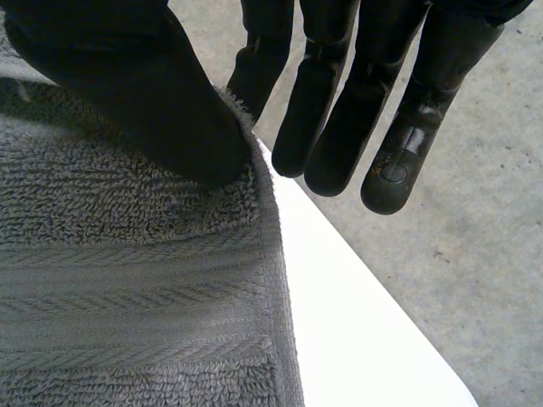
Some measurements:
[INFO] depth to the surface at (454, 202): 0.553m
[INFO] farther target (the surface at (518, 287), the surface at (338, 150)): The surface at (518, 287)
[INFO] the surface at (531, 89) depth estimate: 0.493m
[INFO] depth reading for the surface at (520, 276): 0.537m
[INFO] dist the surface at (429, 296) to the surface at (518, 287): 0.129m
